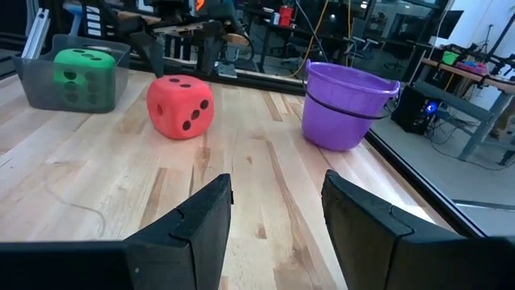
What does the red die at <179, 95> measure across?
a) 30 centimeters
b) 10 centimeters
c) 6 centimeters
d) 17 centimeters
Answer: b
